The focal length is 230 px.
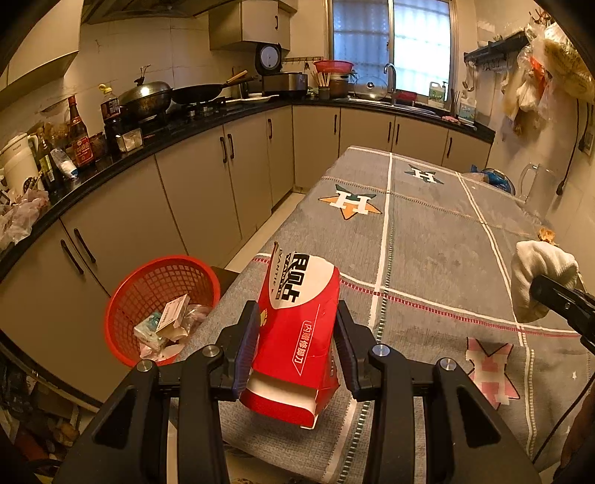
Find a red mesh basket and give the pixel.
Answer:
[164,272]

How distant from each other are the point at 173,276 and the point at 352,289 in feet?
1.048

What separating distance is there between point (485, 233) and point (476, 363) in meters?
0.267

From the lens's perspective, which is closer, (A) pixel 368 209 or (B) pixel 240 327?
(B) pixel 240 327

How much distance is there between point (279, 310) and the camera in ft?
0.338

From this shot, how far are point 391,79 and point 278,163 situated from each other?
125.8 centimetres

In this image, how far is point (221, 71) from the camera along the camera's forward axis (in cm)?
130.6

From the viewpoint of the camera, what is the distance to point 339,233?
29.9 centimetres

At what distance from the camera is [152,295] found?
36.5 centimetres

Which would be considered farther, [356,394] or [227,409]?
[227,409]

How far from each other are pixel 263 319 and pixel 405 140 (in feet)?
5.115

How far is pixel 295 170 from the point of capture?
1.761m

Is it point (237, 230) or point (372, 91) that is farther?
point (372, 91)

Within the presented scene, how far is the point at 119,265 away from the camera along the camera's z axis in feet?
1.974

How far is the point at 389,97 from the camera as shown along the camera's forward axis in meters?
1.504

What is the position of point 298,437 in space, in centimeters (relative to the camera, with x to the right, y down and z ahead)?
(0.2, 13.6, 12.1)

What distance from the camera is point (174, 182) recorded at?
756mm

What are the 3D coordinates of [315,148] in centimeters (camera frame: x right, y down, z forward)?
(15.0, -72.3, 157.3)
